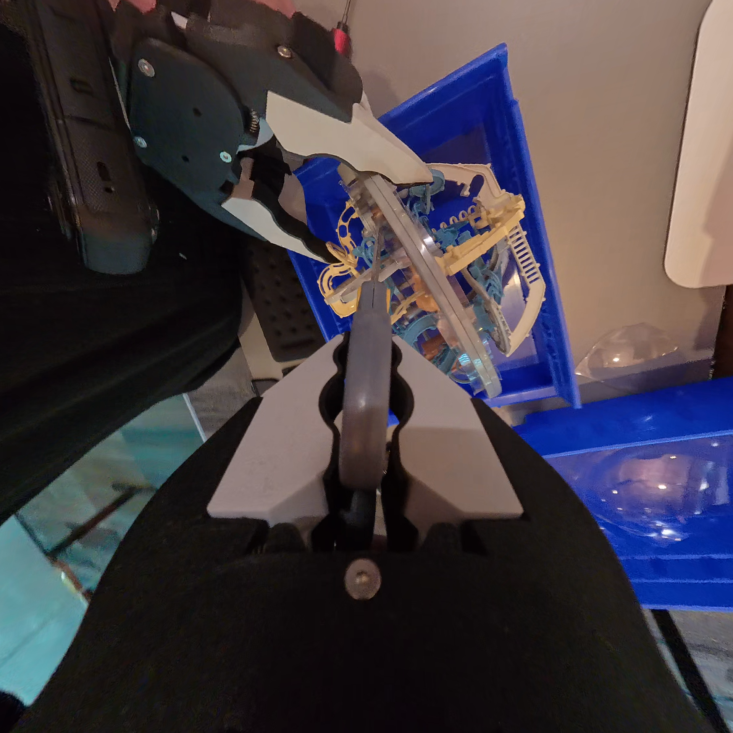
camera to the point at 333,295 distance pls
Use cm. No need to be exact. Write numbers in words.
Twenty-six centimetres.

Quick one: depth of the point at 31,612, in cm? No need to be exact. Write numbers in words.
One hundred sixty-six centimetres.

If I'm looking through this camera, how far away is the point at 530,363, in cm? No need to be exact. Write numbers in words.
Thirty-seven centimetres.

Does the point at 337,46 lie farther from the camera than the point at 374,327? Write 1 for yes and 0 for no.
1

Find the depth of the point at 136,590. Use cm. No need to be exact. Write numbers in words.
Five centimetres.

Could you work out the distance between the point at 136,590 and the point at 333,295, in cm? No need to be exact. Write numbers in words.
Twenty-three centimetres.

